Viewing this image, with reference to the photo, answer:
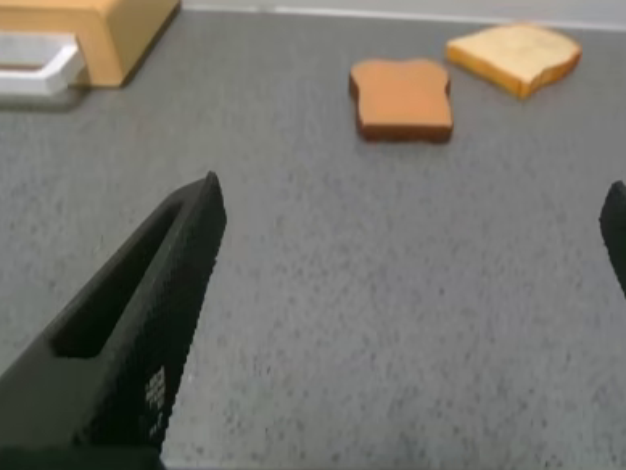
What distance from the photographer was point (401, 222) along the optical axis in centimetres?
37.8

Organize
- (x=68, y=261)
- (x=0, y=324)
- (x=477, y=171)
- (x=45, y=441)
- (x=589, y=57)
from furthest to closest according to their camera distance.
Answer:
(x=589, y=57)
(x=477, y=171)
(x=68, y=261)
(x=0, y=324)
(x=45, y=441)

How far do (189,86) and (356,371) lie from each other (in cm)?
35.1

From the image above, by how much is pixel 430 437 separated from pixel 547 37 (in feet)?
1.573

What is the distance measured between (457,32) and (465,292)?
39.8 centimetres

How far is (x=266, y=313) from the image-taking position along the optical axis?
1.071 feet

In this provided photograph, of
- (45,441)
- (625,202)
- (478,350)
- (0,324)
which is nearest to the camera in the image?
(45,441)

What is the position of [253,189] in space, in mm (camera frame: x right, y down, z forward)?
(-44, -36, 411)

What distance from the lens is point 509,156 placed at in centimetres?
43.0

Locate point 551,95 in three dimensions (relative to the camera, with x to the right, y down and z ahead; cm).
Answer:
(24.1, -14.1, 50.1)

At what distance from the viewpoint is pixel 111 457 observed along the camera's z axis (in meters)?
0.065

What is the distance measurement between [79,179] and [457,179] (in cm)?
29.7

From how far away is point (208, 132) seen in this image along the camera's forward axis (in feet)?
1.532

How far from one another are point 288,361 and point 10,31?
0.399m

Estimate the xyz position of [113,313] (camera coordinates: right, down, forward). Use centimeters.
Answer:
(-3.3, 1.3, 9.1)

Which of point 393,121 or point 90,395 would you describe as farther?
point 393,121

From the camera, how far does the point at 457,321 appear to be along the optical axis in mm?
315

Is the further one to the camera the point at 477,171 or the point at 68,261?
the point at 477,171

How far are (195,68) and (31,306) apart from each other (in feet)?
1.007

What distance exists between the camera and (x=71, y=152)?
0.453m

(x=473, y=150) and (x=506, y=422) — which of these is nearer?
(x=506, y=422)

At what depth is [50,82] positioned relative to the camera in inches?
18.19

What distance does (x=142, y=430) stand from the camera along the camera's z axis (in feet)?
0.281
